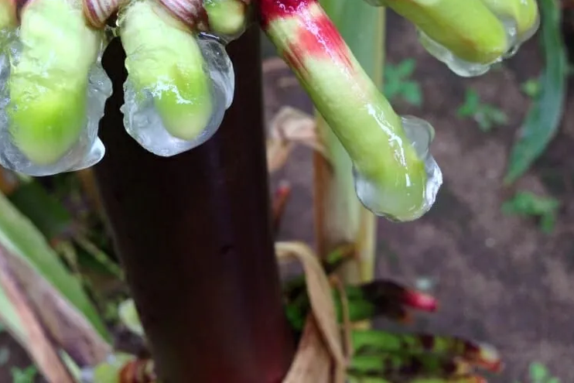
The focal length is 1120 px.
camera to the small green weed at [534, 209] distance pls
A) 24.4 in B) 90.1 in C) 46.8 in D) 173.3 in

A

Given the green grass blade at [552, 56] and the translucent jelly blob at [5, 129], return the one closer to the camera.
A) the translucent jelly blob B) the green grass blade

A

